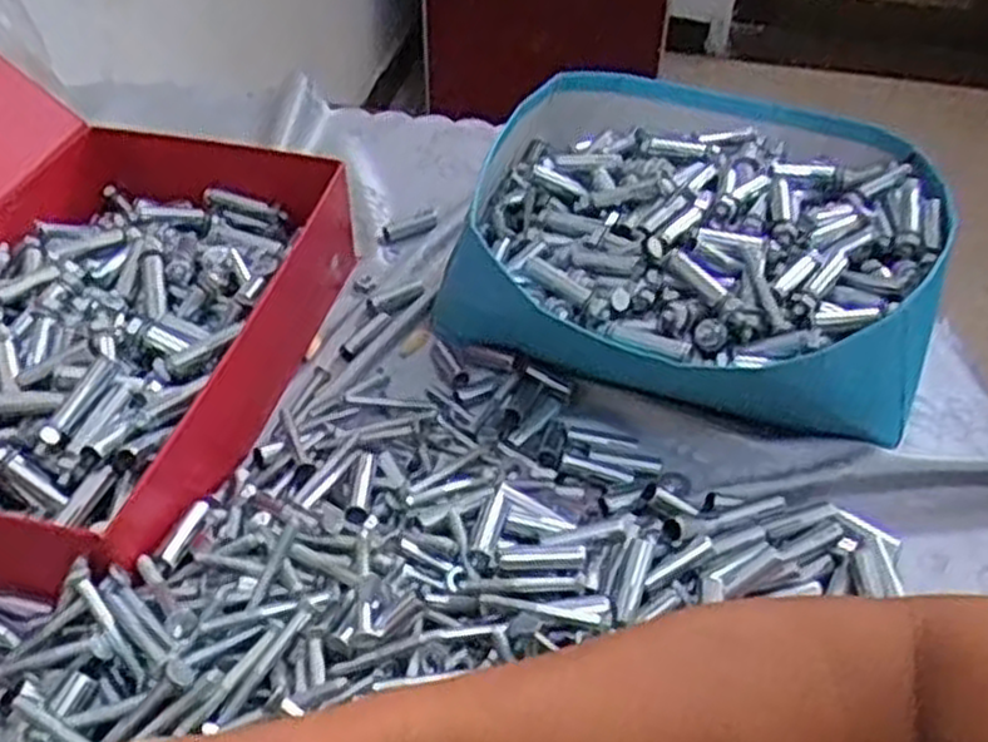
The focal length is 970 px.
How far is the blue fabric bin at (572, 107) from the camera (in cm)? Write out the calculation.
Edge pixels: (475, 186), (942, 305)
Physical span: about 30.1 cm
Span in pixels = sqrt((942 - 475)^2 + (305 - 186)^2) = 482 px
Distance from the camera = focal length * physical span / span in pixels = 970 * 30.1 / 482 = 60.6 cm
